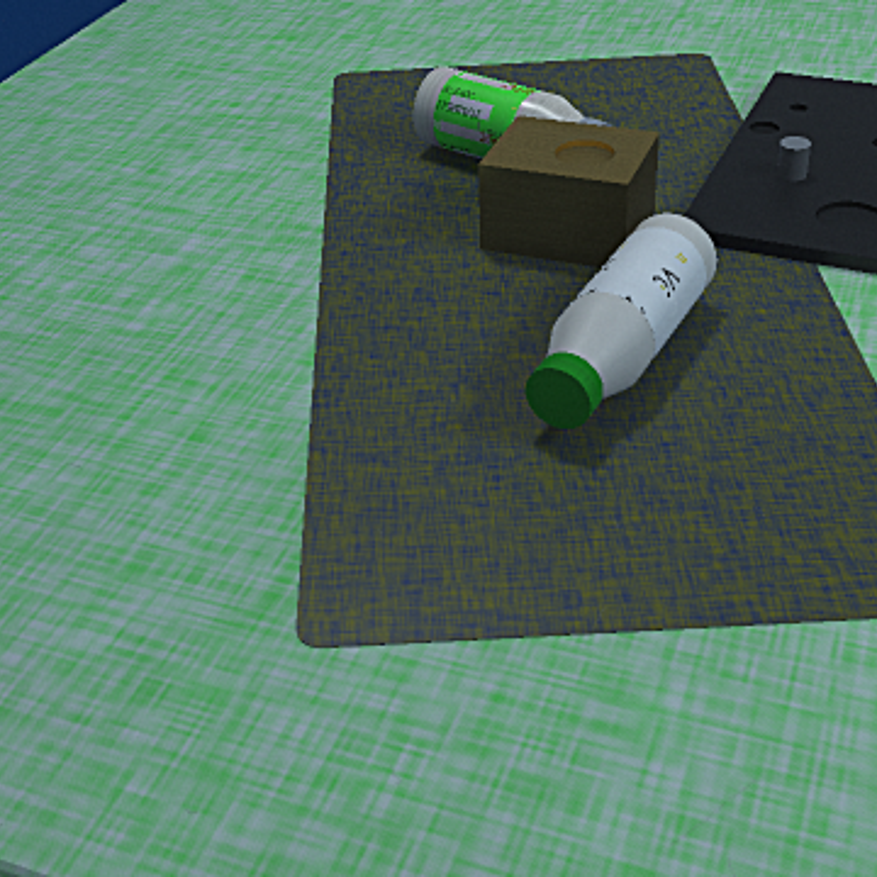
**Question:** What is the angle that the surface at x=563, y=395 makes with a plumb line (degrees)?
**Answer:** 0 degrees.

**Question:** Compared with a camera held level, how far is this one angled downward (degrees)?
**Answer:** 37 degrees.

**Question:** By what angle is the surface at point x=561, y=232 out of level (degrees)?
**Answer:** 90 degrees.

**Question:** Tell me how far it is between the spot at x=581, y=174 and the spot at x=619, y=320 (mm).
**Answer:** 122 mm.

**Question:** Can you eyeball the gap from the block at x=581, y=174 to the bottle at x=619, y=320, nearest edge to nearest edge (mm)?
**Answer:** 13 mm.

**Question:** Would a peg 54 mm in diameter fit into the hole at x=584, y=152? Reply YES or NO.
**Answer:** NO.

